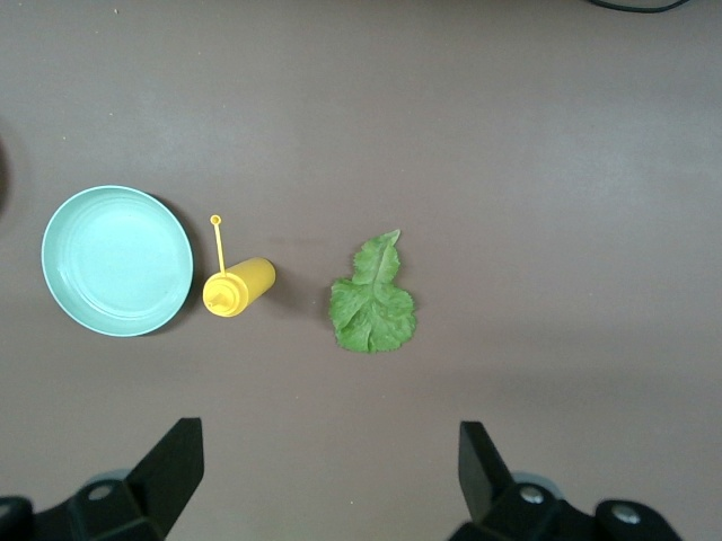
To crop away whatever lies beyond the yellow squeeze bottle at (239,285), on the side opposite the green lettuce leaf at (372,298), which edge of the image would you trim, right or left?
left

If this photo were flipped vertically, which side would the yellow squeeze bottle at (239,285) be on, left or right?
left

